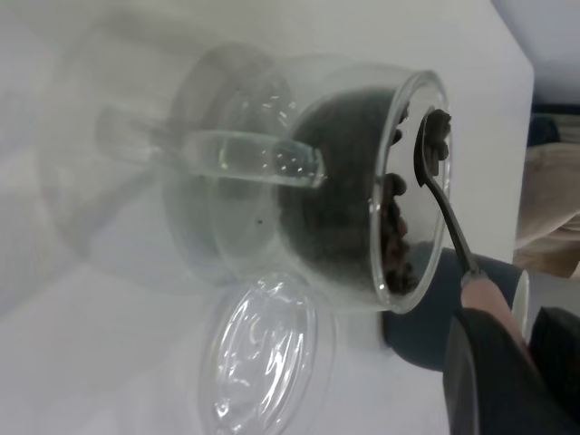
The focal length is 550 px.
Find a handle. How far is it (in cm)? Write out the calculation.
Position in the image: (130, 138)
Opposite edges: (96, 131), (324, 171)
Size in pixels = sqrt((324 - 96)^2 + (171 - 131)^2) = 231 px
Actual size ≈ 7.4 cm
Distance = focal length * actual size / size in pixels = 550 * 7.4 / 231 = 17.6 cm
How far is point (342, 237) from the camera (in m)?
0.19
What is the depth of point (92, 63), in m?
0.17
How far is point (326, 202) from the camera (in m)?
0.19
